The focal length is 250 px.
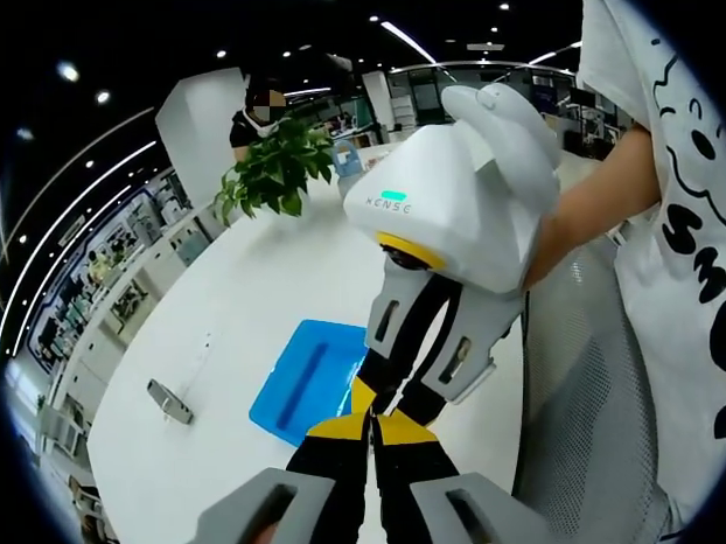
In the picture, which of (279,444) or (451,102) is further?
(279,444)

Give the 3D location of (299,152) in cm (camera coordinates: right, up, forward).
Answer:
(-17.2, 32.3, 59.1)

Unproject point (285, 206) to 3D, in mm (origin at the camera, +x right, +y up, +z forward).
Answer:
(-211, 182, 632)

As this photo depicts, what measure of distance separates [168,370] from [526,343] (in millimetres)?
732

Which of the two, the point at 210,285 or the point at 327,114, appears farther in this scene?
the point at 327,114

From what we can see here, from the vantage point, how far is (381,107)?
4.91 m

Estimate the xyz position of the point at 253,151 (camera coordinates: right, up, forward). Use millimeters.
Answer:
(-316, 353, 601)

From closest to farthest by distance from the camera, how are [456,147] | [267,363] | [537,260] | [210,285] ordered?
[456,147], [537,260], [267,363], [210,285]

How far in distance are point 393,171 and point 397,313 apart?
0.09 m

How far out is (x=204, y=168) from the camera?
2.31 metres

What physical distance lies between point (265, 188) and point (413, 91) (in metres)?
5.67

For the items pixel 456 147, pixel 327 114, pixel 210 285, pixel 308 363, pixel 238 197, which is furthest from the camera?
pixel 327 114

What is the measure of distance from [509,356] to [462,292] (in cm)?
22.6

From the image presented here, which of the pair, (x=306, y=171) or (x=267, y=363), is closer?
(x=267, y=363)

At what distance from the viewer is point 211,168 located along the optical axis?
7.602ft

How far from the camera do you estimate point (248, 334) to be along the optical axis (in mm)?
441

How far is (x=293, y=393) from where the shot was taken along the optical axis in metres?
0.30

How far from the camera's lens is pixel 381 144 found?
2.07 m

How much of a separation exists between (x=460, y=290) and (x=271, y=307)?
442mm

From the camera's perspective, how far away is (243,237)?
866mm

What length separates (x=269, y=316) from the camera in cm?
46.3

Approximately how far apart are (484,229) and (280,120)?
70.2cm

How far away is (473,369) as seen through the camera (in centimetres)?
10.6
